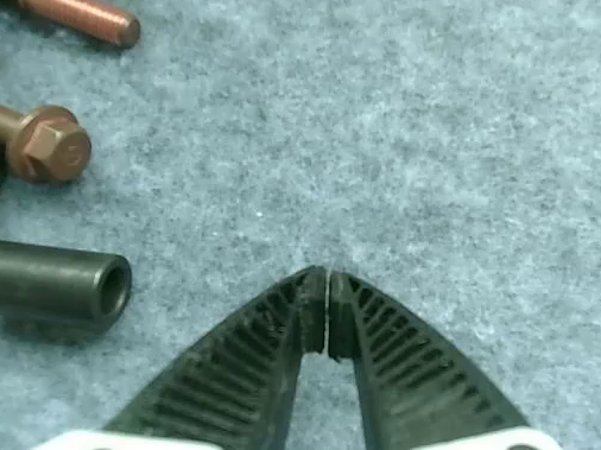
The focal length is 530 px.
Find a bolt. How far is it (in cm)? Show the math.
Pixel: (48, 149)
Edge pixels: (24, 178), (33, 110)
Span in the image = sqrt((33 - 24)**2 + (178 - 110)**2) = 69 px
Physical span ~ 1.7 cm
Depth = focal length * physical span / span in the image = 530 * 1.7 / 69 = 13.1 cm
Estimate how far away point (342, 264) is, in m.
0.135
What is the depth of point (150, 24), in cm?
14.7
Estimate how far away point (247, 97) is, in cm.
14.3
